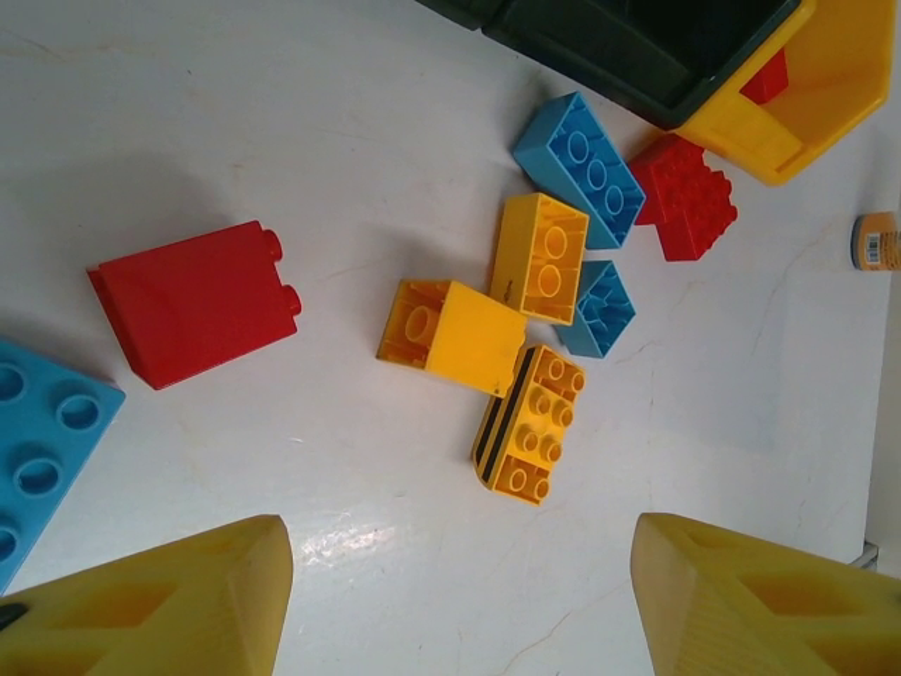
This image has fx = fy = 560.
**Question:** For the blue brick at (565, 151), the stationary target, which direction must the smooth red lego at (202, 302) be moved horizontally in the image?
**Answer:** Right

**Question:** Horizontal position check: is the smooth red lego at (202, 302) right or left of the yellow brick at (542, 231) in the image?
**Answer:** Left

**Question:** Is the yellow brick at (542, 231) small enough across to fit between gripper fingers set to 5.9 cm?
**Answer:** Yep

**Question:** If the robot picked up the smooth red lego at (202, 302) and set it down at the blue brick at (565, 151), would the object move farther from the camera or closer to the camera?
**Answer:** Farther

